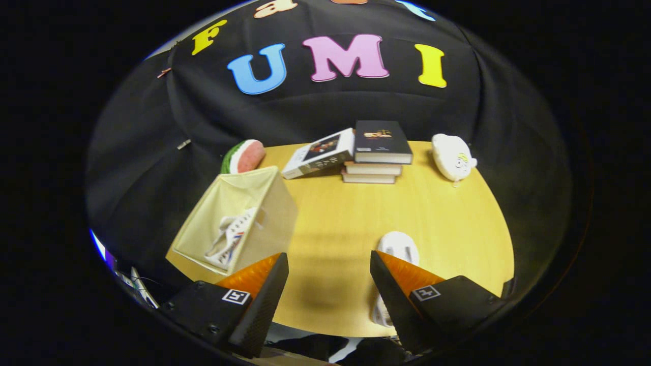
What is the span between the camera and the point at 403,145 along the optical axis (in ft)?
1.410

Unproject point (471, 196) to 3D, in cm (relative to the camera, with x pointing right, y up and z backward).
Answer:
(42.9, -2.6, -37.3)

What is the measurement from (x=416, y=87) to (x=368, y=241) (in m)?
0.772

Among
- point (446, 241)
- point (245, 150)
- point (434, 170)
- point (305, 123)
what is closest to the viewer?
point (446, 241)

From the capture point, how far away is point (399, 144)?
440 mm

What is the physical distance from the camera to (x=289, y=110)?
713 millimetres

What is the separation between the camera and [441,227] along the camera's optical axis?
335 mm

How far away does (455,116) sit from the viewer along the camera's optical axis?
0.615 metres

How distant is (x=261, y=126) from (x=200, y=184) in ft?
1.935

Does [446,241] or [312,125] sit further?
[312,125]

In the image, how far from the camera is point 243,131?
793 mm

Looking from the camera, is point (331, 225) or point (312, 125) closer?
point (331, 225)

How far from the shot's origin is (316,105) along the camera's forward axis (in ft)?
2.251

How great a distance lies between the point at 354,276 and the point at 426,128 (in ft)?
2.710

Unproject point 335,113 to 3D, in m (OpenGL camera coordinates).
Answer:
(0.027, 0.412, -0.708)

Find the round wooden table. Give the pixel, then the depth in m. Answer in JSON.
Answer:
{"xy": [346, 223], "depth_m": 0.411}

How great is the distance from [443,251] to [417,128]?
0.692 m

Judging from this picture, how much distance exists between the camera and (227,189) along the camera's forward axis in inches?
15.58
